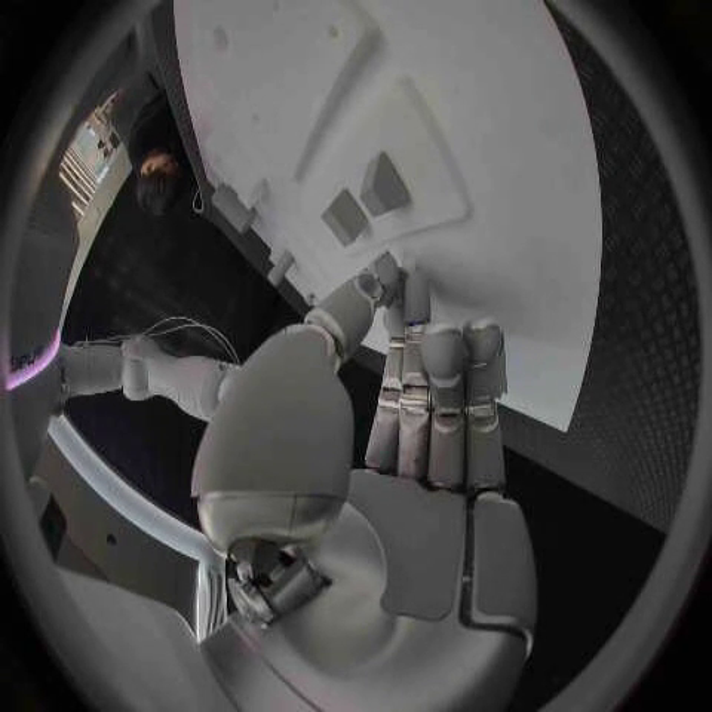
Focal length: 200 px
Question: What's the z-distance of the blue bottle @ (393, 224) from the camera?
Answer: I'd need a view that shows the blue bottle, and this one doesn't.

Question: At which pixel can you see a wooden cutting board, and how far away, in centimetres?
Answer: This image doesn't seem to have a wooden cutting board in it.

